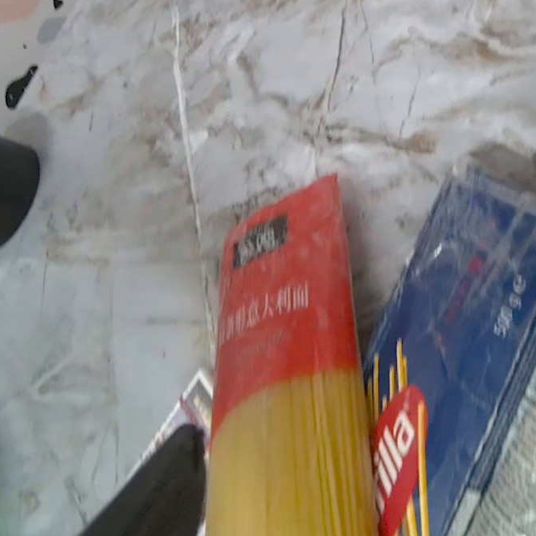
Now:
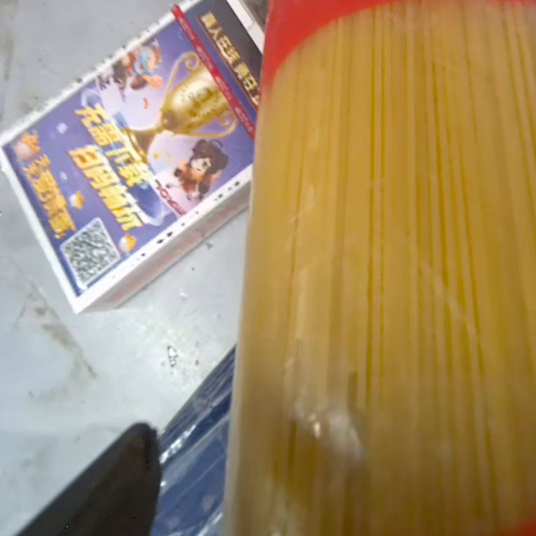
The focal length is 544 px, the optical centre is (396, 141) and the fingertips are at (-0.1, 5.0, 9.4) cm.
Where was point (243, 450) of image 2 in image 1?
out of view
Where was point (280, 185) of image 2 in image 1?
[213, 522]
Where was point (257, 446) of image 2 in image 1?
out of view
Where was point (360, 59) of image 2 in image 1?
[243, 433]
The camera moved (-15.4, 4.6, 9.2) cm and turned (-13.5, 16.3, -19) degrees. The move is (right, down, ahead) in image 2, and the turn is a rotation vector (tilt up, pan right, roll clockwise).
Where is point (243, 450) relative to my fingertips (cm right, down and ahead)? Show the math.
Same point in image 1: out of view, so can't triangulate
Estimated depth ≈ 11.1 cm
Right of the camera ≈ -3.1 cm
Down from the camera ≈ 5.9 cm
From the fingertips = (right, down, depth) − fingertips = (-3.1, 5.9, 11.1) − (-0.1, 5.0, 9.4) = (-3.0, 0.9, 1.7) cm
Between the fingers? maybe
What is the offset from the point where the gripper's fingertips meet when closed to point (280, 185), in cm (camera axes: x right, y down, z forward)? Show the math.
Same point in image 1: (213, 522)
Lens distortion: small
Corrected for the turn = (213, 522) rotated by (13.5, -16.3, 19) degrees = (-52, 298)
Parallax in x = -52 − 280 = -332 px
Pixels from centre = -52 − 396 = -448 px
Depth = (focal length × move right − pixels from centre × move ahead) ÷ parallax = (544 × (-15.4) − (-448) × 9.2) ÷ (-332) = (-8377.6 − (-4121.6)) ÷ (-332) = -4256 ÷ (-332) = 12.8 cm
Right of the camera = (x − centre x) × depth ÷ focal length = (280 − 396) × 12.8 ÷ 544 = -2.7 cm
Down from the camera = (y − centre y) × depth ÷ focal length = (185 − 141) × 12.8 ÷ 544 = 1.0 cm
From the fingertips = (right, down, depth) − fingertips = (-2.7, 1.0, 12.8) − (-0.1, 5.0, 9.4) = (-2.6, -4.0, 3.4) cm
Between the fingers? no
